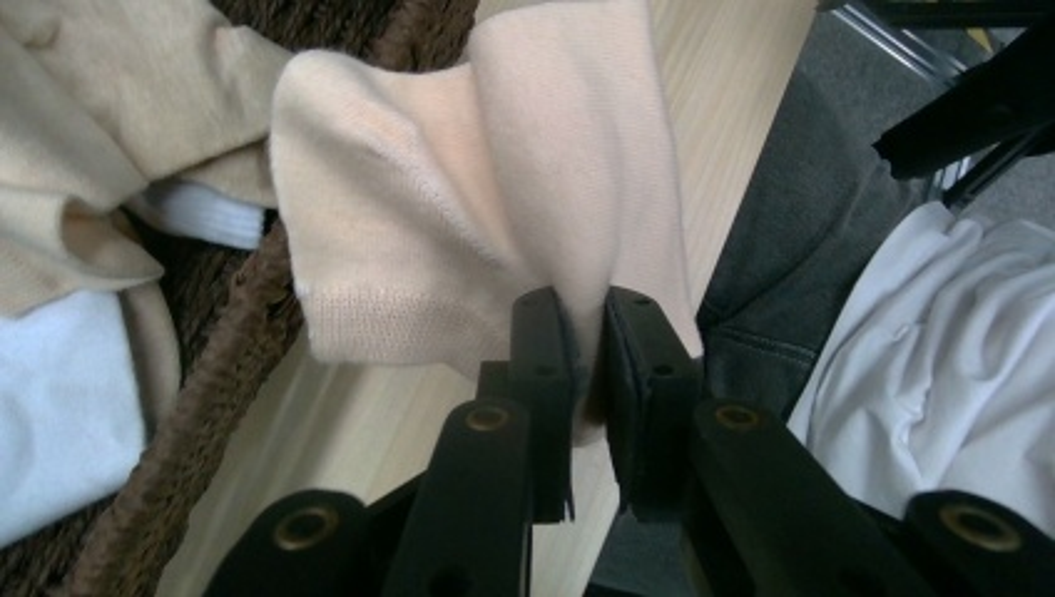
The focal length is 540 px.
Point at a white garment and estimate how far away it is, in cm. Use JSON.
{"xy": [55, 411], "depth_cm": 16.9}
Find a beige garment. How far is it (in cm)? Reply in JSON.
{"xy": [113, 138], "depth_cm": 18.3}
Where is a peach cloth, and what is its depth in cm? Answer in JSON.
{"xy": [498, 187], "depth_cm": 11.1}
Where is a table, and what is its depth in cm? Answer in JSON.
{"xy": [359, 421], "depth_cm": 21.8}
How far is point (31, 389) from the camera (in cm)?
17.0
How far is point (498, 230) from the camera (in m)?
0.12
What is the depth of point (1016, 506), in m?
0.26
